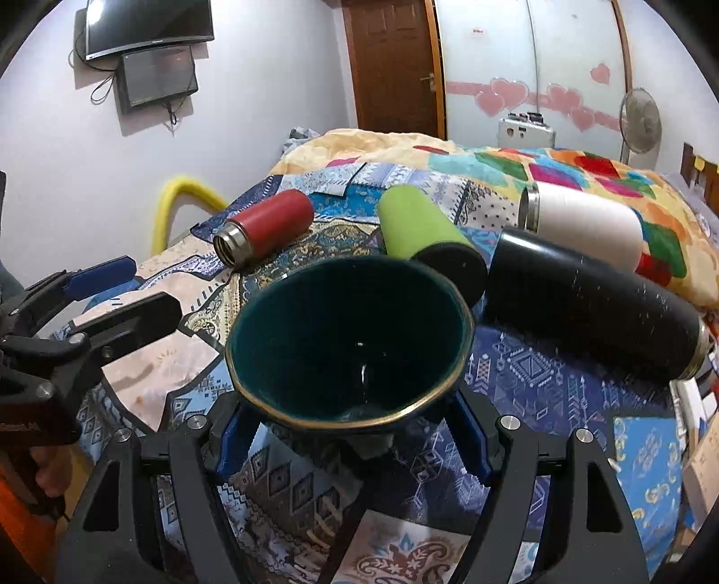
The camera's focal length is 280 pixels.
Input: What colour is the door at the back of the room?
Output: Brown
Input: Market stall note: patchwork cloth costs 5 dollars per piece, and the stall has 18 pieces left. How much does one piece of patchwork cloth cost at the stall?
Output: One piece of patchwork cloth costs 5 dollars.
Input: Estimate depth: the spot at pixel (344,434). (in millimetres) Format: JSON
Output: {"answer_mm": 53}
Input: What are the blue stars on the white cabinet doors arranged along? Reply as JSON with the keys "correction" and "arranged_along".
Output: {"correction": "The shapes are pink hearts, not blue stars", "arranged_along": "a pink horizontal band"}
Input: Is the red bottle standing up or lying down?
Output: Lying on its side
